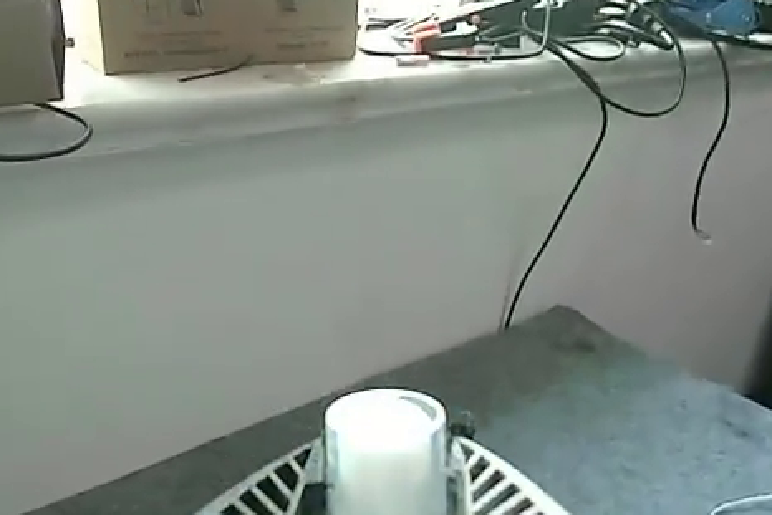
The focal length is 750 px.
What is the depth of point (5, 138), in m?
0.355
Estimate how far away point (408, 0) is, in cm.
75.4
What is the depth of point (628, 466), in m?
0.563
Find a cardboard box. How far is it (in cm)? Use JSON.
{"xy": [161, 10], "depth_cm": 45.3}
